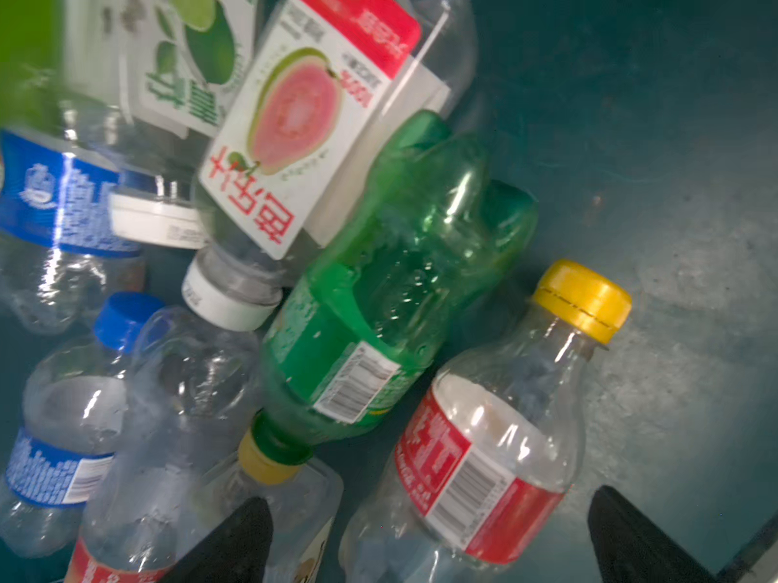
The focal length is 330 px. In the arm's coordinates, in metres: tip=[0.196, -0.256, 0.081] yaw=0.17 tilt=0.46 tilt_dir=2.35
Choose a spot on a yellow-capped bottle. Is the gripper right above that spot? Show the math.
Yellow-capped bottle: pixel (488, 443)
Going straight down, the gripper lands at: (435, 472)
Error right in the image ≈ 0.017 m
Error up in the image ≈ 0.011 m
Image right, in the arm's axes = (cos(yaw), sin(yaw)) = (cos(0.17), sin(0.17)) = (0.986, 0.169)
Image up, in the arm's axes = (-sin(yaw), cos(yaw)) = (-0.169, 0.986)
Move = error right × image right + error up × image up = 0.017 × (0.986, 0.169) + 0.011 × (-0.169, 0.986) = (0.015, 0.014) m
Goal = tip + move = (0.196, -0.256) + (0.015, 0.014) = (0.211, -0.242) m
Distance to move = √(0.015² + 0.014²) = 0.021 m
Lined up (within 0.02 m)? 0.021 ≥ 0.02, so no
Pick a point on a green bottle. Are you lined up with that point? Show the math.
Green bottle: pixel (382, 282)
Going straight down, the gripper lands at: (435, 472)
Error right in the image ≈ -0.018 m
Error up in the image ≈ 0.060 m
Image right, in the arm's axes = (cos(yaw), sin(yaw)) = (cos(0.17), sin(0.17)) = (0.986, 0.169)
Image up, in the arm's axes = (-sin(yaw), cos(yaw)) = (-0.169, 0.986)
Move = error right × image right + error up × image up = -0.018 × (0.986, 0.169) + 0.060 × (-0.169, 0.986) = (-0.028, 0.056) m
Goal = tip + move = (0.196, -0.256) + (-0.028, 0.056) = (0.168, -0.200) m
Distance to move = √((-0.028)² + 0.056²) = 0.063 m
Lined up (within 0.02 m)? 0.063 ≥ 0.02, so no
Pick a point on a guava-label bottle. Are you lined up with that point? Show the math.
Guava-label bottle: pixel (317, 127)
Going straight down, the gripper lands at: (435, 472)
Error right in the image ≈ -0.047 m
Error up in the image ≈ 0.113 m
Image right, in the arm's axes = (cos(yaw), sin(yaw)) = (cos(0.17), sin(0.17)) = (0.986, 0.169)
Image up, in the arm's axes = (-sin(yaw), cos(yaw)) = (-0.169, 0.986)
Move = error right × image right + error up × image up = -0.047 × (0.986, 0.169) + 0.113 × (-0.169, 0.986) = (-0.065, 0.103) m
Goal = tip + move = (0.196, -0.256) + (-0.065, 0.103) = (0.131, -0.153) m
Distance to move = √((-0.065)² + 0.103²) = 0.122 m
Lined up (within 0.02 m)? 0.122 ≥ 0.02, so no
